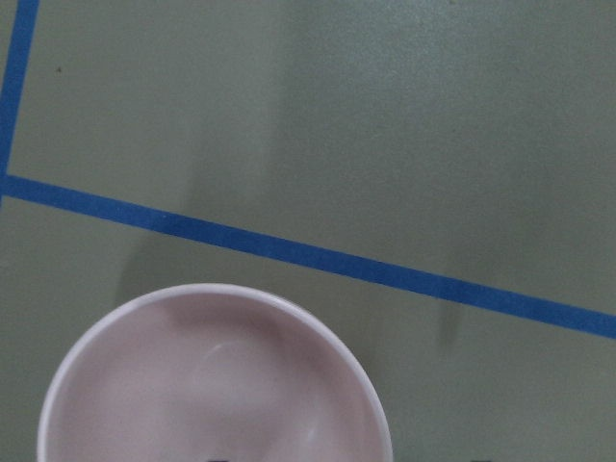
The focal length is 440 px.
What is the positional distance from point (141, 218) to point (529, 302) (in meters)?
0.178

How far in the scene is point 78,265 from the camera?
0.207 meters

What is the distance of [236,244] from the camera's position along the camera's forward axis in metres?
0.202

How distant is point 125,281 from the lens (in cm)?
20.6

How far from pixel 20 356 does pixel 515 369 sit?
231mm

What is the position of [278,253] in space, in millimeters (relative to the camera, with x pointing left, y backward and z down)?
(13, -201, 11)

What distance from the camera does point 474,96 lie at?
0.191 meters

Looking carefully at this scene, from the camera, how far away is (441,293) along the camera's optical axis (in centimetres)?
19.8

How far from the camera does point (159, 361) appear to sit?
18.9 centimetres

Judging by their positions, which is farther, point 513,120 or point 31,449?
point 31,449

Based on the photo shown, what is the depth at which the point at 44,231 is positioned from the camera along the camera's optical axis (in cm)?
20.7

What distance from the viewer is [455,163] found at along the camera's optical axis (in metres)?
0.194

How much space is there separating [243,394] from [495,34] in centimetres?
19.2

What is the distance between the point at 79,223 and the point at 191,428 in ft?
0.350

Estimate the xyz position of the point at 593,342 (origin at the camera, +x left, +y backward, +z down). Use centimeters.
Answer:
(-12.6, -19.5, 5.0)

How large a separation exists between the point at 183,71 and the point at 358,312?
0.134 metres

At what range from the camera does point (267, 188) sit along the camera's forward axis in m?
0.199

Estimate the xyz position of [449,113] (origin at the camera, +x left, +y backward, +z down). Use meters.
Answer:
(-0.061, -0.192, -0.050)

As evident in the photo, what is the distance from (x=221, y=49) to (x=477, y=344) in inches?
6.84

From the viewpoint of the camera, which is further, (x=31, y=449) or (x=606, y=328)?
(x=31, y=449)
